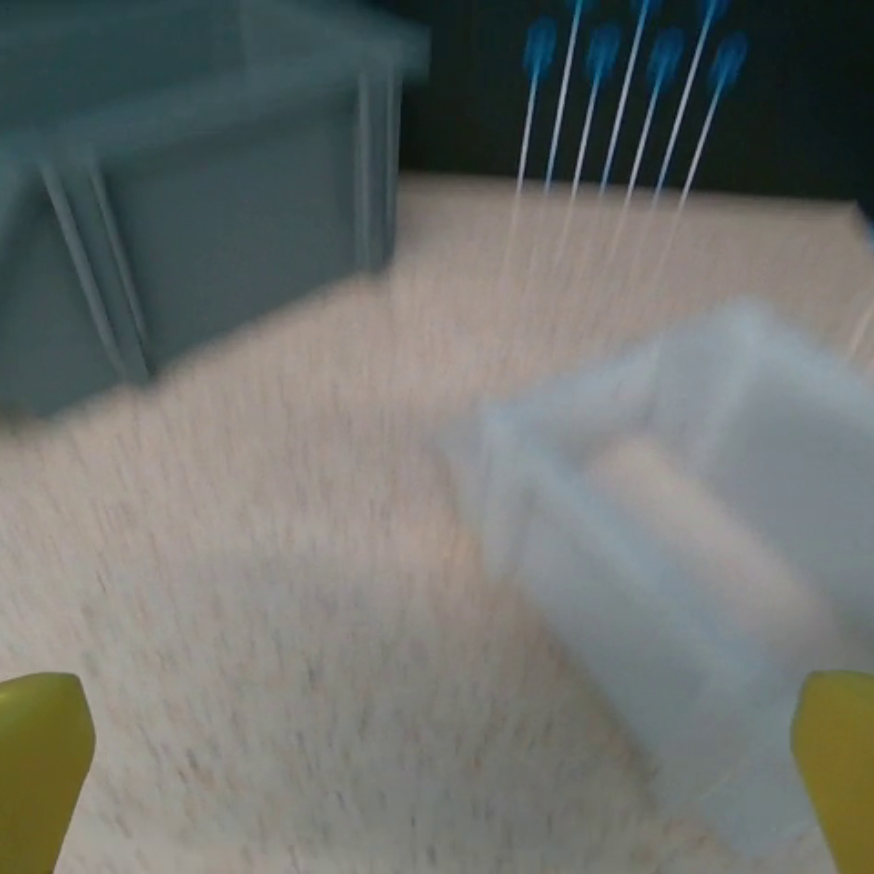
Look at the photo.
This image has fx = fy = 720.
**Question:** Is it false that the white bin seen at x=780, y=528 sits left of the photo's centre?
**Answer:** yes

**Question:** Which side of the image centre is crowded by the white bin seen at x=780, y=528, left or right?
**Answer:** right

